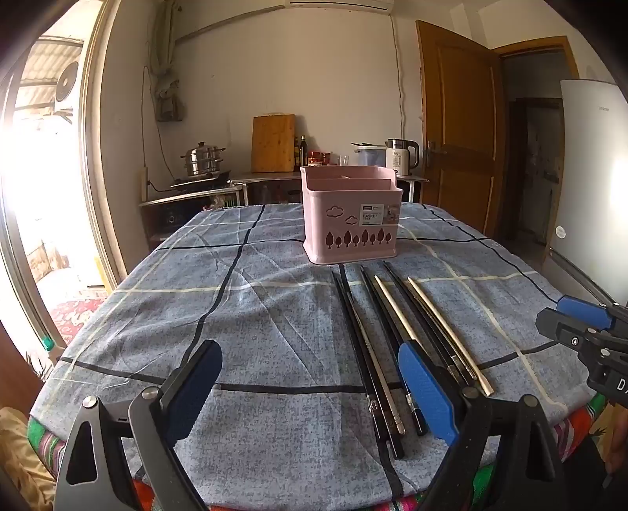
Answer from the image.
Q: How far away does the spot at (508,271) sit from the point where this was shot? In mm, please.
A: I'd estimate 320 millimeters.
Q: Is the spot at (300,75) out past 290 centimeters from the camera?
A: No
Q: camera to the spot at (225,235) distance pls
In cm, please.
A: Depth: 48.0 centimeters.
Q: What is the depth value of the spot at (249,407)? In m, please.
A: Approximately 0.158 meters.
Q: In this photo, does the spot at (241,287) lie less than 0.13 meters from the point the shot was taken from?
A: No
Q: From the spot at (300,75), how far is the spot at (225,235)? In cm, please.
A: About 161.8 centimeters.
